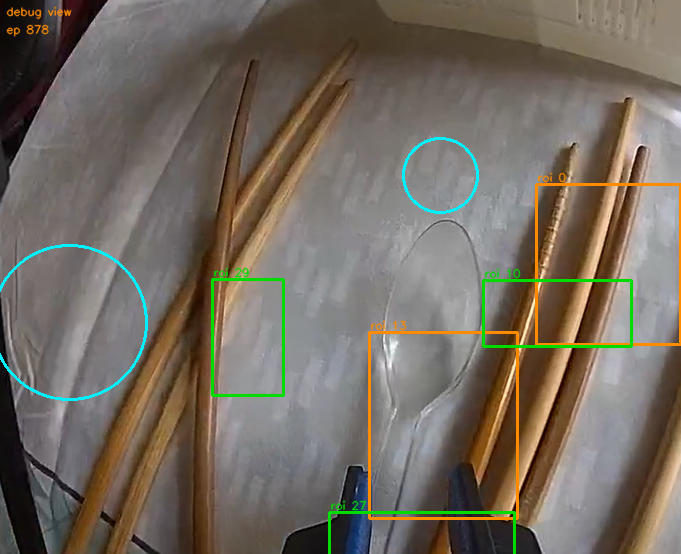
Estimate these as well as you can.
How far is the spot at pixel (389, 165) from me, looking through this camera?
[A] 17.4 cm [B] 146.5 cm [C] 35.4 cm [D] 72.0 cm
A
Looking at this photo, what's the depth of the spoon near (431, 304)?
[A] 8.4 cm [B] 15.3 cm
B
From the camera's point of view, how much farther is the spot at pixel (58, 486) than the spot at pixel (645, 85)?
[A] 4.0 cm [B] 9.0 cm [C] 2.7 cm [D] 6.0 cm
A
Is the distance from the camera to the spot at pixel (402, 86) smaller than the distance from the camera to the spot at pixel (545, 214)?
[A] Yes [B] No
B
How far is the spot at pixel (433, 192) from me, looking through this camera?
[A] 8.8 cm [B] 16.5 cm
B
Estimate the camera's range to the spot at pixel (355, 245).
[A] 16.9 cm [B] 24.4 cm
A
